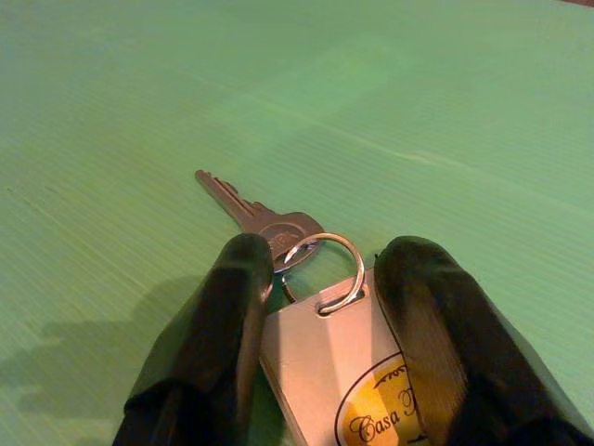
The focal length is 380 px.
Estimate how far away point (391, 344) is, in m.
0.10
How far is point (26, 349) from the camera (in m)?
0.11
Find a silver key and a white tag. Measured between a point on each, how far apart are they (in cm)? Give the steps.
Silver key: at (283, 229), depth ≈ 12.6 cm
White tag: at (335, 367), depth ≈ 9.1 cm
Difference across the image ≈ 3.5 cm
Depth difference = 12.6 - 9.1 = 3.5 cm
Distance = √(difference across the image² + depth difference²) = √(3.5² + 3.5²) = 4.9 cm
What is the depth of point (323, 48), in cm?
20.1
